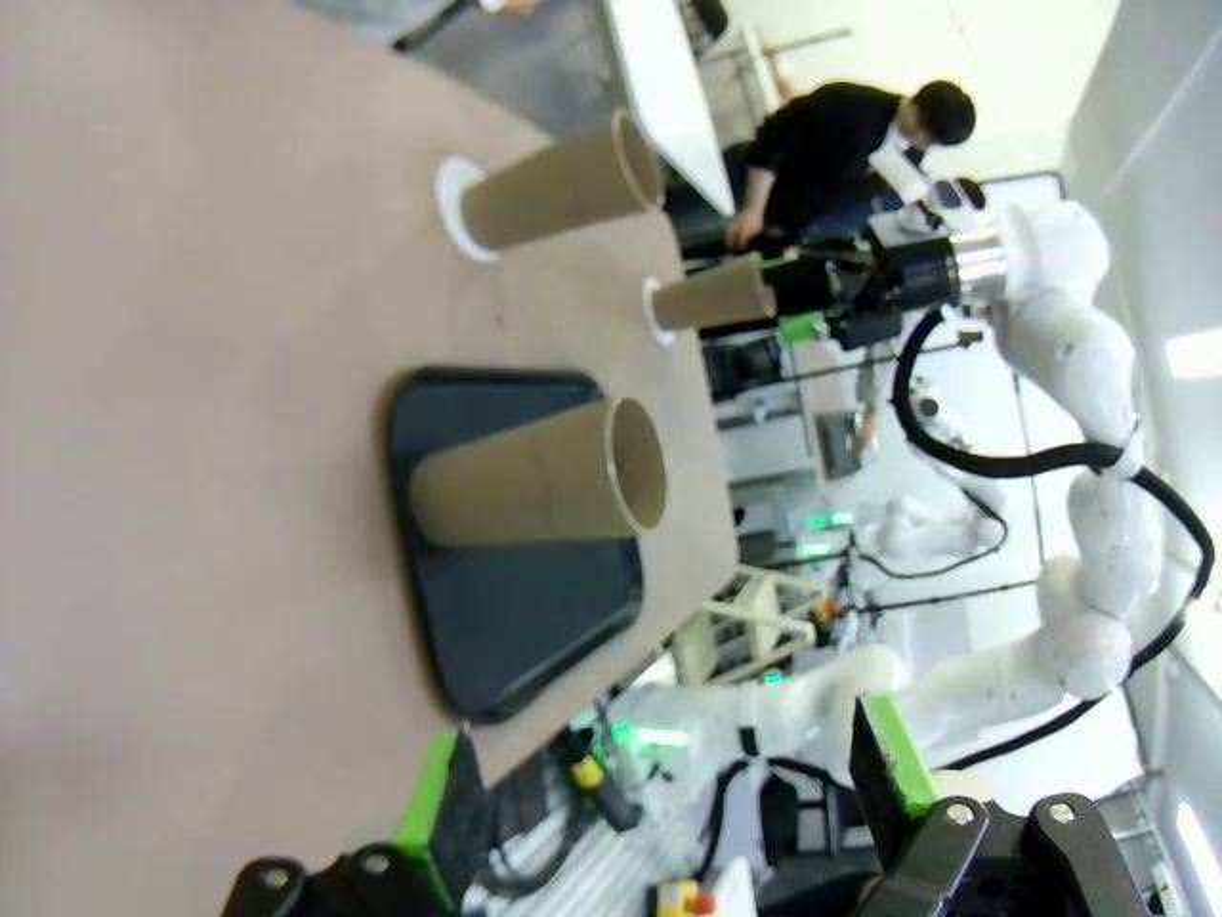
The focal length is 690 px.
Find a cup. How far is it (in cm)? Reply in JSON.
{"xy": [575, 476], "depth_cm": 38.9}
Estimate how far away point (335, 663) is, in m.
0.377
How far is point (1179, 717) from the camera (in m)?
2.810
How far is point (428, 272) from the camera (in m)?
0.508
